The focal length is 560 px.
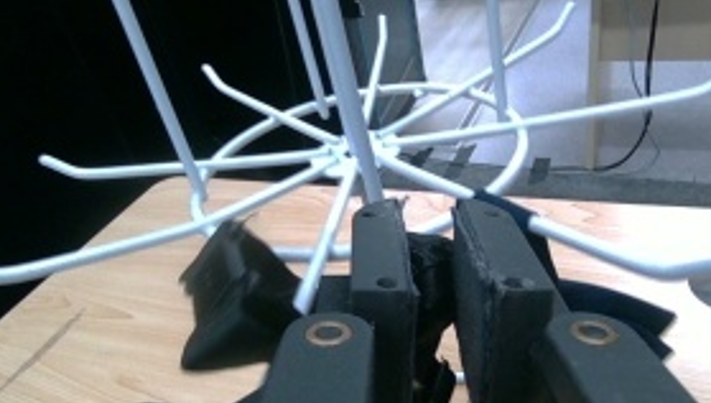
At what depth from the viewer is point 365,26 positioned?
5.100 feet

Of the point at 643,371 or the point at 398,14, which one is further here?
the point at 398,14

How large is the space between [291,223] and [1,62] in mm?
903

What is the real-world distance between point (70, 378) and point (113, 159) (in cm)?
103.5

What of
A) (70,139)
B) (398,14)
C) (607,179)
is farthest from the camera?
(398,14)

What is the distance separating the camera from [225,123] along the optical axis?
4.808ft

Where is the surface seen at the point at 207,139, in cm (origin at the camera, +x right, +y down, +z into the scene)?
(-39.4, -16.6, 151.4)

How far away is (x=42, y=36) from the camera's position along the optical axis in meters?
1.159

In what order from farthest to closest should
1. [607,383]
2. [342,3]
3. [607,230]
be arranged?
[342,3], [607,230], [607,383]

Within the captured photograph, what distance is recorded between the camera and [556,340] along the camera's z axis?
0.068m

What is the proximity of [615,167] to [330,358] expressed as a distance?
1629mm

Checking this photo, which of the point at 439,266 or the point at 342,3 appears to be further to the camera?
the point at 342,3

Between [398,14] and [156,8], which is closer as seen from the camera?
[156,8]

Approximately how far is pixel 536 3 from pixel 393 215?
2.902m

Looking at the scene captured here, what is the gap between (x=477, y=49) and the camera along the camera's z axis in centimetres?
239.1

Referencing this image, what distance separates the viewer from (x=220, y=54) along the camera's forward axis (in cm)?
135.1

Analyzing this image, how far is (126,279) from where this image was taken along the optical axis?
487mm

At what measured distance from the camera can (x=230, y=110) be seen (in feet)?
4.708

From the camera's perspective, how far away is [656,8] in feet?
4.011

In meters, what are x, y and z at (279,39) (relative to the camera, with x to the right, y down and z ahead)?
(-0.171, -0.365, 1.275)

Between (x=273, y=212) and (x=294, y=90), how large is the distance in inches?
34.75

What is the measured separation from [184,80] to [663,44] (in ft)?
3.797

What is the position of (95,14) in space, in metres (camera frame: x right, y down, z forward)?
(-0.568, -0.410, 1.253)
